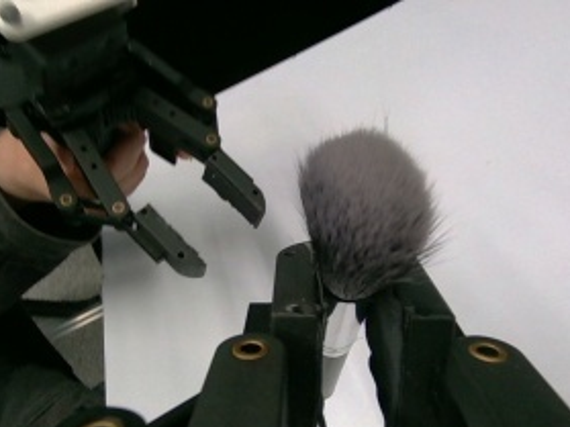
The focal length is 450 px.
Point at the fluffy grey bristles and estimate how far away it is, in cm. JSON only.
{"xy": [364, 205], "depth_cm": 7.8}
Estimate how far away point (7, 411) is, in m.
0.368
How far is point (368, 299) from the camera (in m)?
0.090
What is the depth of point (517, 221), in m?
0.269
